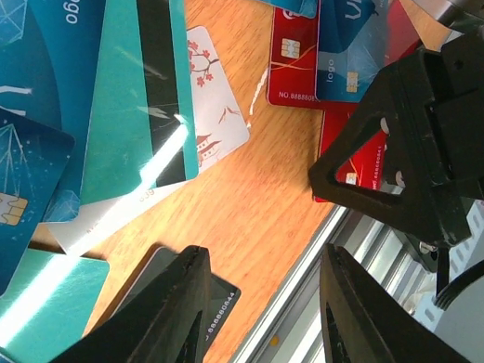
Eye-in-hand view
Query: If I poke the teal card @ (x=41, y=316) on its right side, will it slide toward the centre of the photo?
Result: no
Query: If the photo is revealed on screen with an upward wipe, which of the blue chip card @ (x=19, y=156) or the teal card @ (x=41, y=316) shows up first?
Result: the teal card
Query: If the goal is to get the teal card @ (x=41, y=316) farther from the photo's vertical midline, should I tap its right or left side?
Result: right
